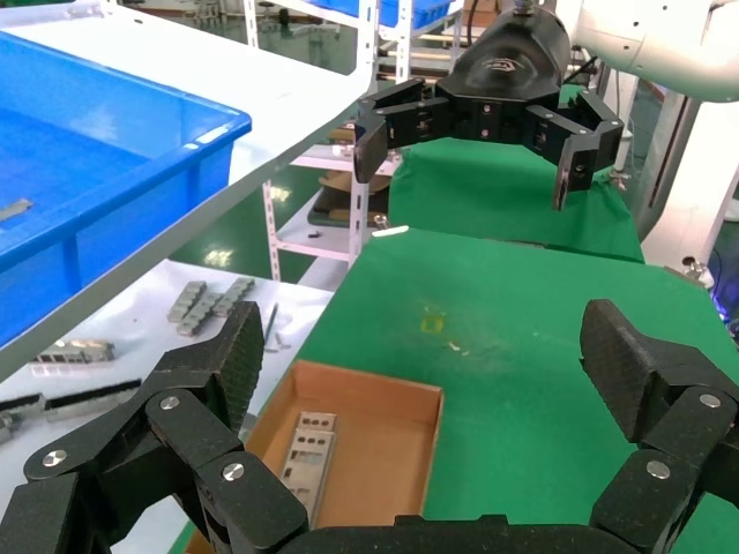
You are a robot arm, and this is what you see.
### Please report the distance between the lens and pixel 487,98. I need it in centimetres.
30.3 centimetres

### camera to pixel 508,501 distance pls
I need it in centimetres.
50.6 centimetres

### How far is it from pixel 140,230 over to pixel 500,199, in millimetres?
1188 millimetres

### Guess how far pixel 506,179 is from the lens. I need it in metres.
1.369 metres

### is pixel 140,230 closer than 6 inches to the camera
no

